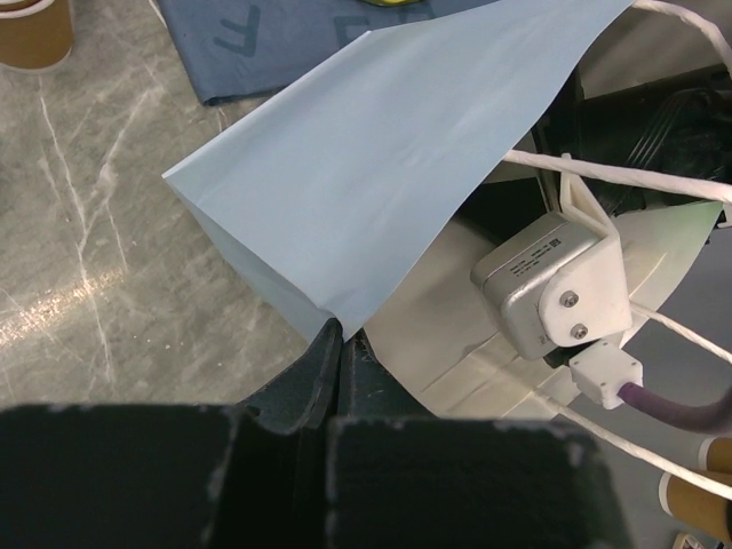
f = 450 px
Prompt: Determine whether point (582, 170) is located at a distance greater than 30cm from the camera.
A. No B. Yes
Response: A

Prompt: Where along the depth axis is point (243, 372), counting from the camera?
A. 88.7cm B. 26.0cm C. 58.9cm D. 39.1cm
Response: D

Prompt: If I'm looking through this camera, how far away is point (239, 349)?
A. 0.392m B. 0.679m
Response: A

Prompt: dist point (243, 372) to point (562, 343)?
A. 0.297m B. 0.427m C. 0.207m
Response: A

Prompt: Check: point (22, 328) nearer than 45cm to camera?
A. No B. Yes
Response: B

